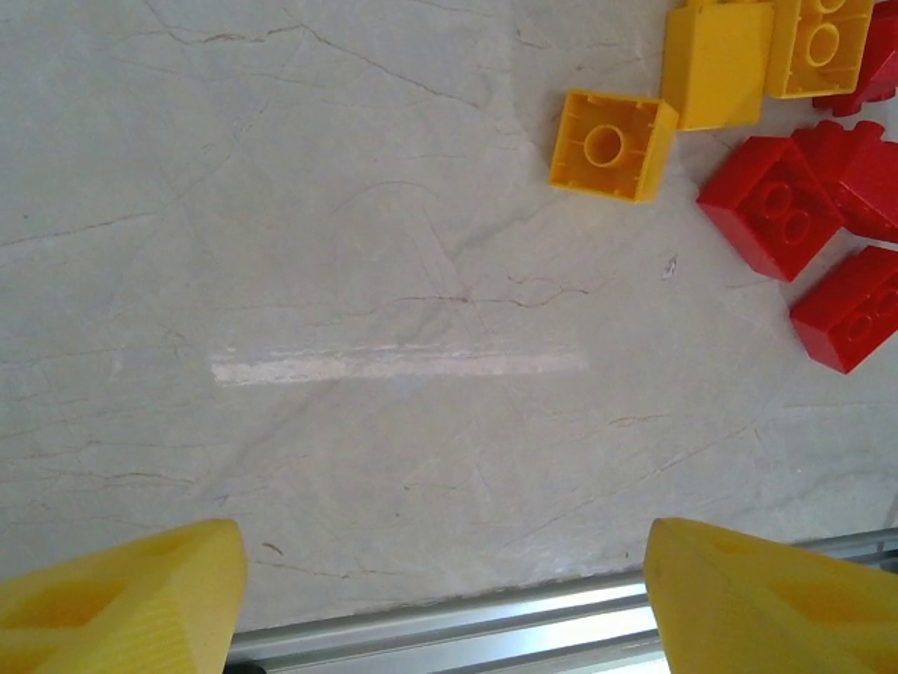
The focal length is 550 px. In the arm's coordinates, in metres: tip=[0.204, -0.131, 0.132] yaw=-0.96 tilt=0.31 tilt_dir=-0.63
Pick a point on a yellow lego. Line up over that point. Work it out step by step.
Yellow lego: at (615, 139)
Spot straight below the gripper: (346, 328)
Offset right in the picture ≈ 0.090 m
Offset up in the picture ≈ 0.064 m
Picture right, in the arm's axes = (cos(yaw), sin(yaw)) = (cos(-0.96), sin(-0.96)) = (0.574, -0.819)
Picture up, in the arm's axes = (-sin(yaw), cos(yaw)) = (0.819, 0.574)
Move = offset right × picture right + offset up × picture up = 0.090 × (0.574, -0.819) + 0.064 × (0.819, 0.574) = (0.104, -0.037) m
Target = tip + move = (0.204, -0.131) + (0.104, -0.037) = (0.308, -0.168) m
Length of the move = √(0.104² + (-0.037)²) = 0.110 m
Lined up already (within 0.02 m)? 0.110 ≥ 0.02, so no
